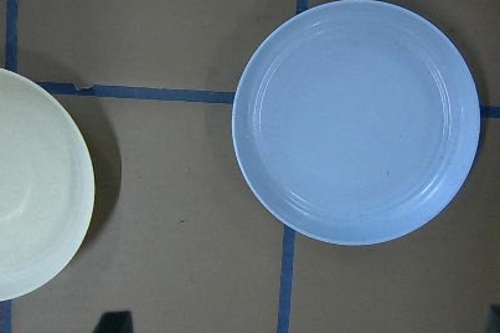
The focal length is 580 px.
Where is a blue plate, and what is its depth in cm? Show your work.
Position in the image: (355, 107)
Opposite edges: (232, 122), (479, 122)
Span in pixels = 479 - 232 = 247 px
Actual span ≈ 20.3 cm
Depth = focal length * actual span / span in pixels = 580 * 20.3 / 247 = 47.7 cm
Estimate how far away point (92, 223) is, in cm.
50.3
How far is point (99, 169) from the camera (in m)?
0.499
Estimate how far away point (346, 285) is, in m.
0.504
